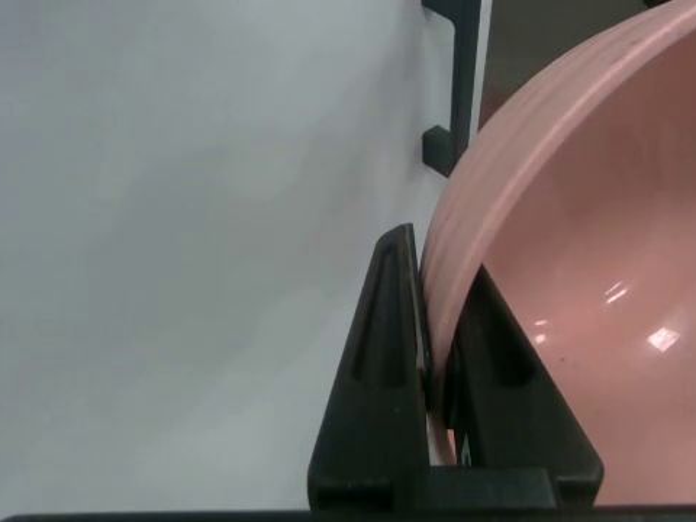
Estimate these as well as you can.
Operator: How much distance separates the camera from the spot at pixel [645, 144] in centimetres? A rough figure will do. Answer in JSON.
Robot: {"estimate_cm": 13}
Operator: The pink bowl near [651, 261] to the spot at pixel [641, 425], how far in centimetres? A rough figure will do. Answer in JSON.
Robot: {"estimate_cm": 5}
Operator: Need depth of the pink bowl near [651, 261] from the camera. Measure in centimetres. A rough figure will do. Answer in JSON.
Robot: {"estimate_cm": 15}
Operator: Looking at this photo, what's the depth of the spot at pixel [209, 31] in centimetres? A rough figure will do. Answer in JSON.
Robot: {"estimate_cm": 14}
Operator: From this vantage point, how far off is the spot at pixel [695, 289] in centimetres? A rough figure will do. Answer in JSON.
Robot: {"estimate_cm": 14}
